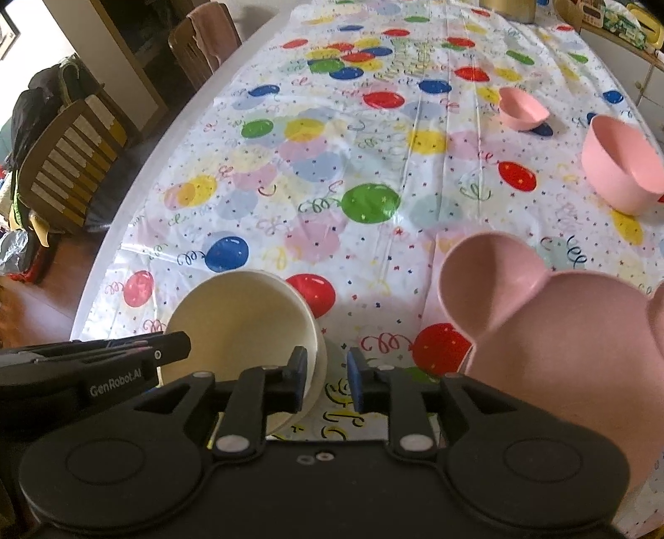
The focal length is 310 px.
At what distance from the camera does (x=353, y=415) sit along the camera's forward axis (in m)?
0.200

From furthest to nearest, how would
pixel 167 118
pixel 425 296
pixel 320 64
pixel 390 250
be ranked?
1. pixel 167 118
2. pixel 320 64
3. pixel 390 250
4. pixel 425 296

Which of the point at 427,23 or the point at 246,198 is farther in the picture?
the point at 427,23

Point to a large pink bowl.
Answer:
(623, 163)

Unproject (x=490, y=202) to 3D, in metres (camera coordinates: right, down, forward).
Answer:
(0.143, -0.062, 0.252)

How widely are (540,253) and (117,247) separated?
1.499 feet

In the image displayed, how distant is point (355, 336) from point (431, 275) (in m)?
0.075

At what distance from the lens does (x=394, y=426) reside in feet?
0.205

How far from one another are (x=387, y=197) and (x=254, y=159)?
0.159m

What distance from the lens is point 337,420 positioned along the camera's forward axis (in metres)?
0.200

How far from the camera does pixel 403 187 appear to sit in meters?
0.274

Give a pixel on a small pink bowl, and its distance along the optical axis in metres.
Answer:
[520, 108], 0.297 metres

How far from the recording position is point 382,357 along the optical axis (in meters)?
0.213

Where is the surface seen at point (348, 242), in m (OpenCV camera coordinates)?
(0.013, -0.022, 0.260)

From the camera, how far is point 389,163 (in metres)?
0.289

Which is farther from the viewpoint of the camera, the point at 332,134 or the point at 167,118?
the point at 167,118

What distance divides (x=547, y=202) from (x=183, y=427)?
1.053ft

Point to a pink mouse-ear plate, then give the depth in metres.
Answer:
[554, 331], 0.167 metres

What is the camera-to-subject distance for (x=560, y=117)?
28.7cm

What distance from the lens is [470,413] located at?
64mm
